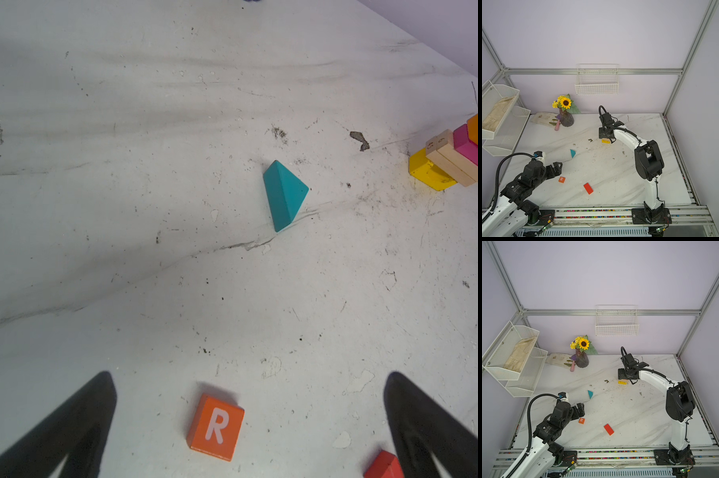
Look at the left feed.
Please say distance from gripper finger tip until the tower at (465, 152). ~36.6 cm
